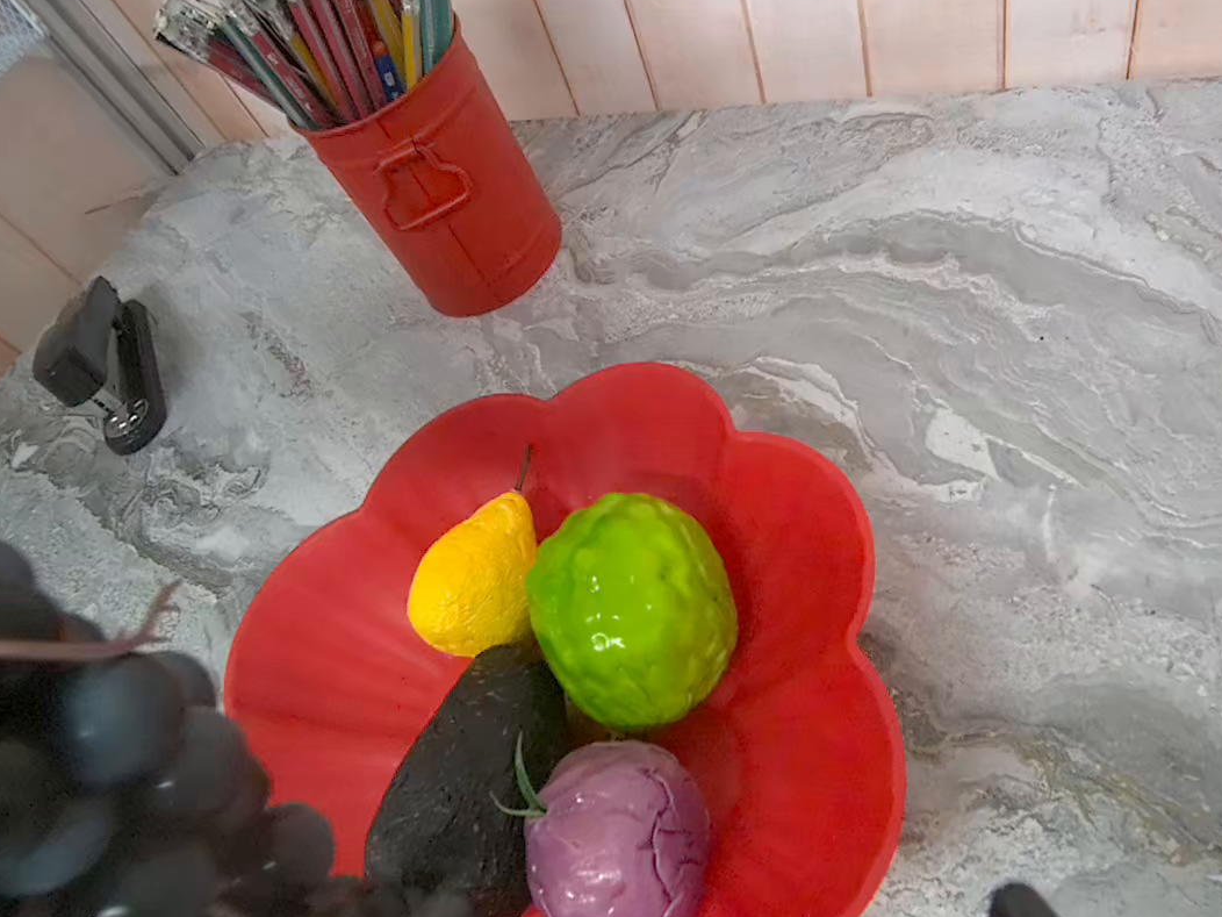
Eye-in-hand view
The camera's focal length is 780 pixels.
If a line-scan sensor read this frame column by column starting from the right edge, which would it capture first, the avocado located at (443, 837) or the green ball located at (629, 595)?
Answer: the green ball
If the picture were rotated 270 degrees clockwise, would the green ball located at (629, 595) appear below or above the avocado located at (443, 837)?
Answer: above
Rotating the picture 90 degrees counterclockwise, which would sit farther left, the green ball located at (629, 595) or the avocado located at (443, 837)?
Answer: the green ball
